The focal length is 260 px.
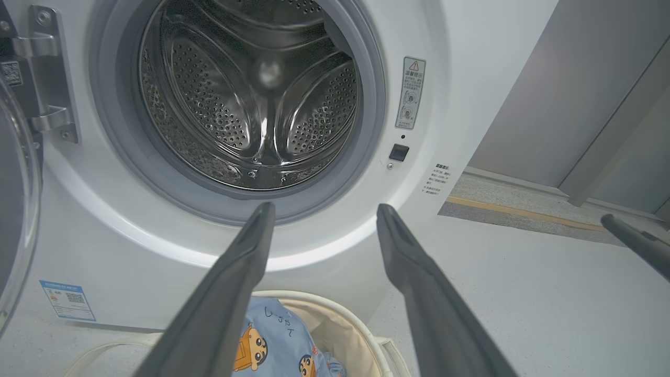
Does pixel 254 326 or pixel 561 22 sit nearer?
pixel 254 326

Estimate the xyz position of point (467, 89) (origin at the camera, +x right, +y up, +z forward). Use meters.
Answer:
(0.153, 0.107, 0.292)

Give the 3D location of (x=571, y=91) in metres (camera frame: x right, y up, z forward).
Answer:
(1.230, 0.473, 1.272)

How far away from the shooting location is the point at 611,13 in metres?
1.069

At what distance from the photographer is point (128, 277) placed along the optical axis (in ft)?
1.317

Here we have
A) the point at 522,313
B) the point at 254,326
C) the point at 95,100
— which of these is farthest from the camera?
the point at 522,313

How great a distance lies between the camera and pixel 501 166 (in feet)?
4.908

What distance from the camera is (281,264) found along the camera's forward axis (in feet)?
1.403

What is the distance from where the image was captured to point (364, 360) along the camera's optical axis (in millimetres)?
396

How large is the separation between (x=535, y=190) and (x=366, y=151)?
1656 millimetres

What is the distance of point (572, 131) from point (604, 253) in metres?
0.686

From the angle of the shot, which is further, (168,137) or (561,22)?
(561,22)

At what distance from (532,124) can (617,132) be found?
0.494 m

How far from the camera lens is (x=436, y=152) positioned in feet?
1.093

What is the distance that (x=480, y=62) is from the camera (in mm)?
277

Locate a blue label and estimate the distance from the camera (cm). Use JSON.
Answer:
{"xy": [67, 300], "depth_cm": 42.7}

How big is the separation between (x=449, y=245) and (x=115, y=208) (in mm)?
1063

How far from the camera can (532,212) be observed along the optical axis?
126.4 cm
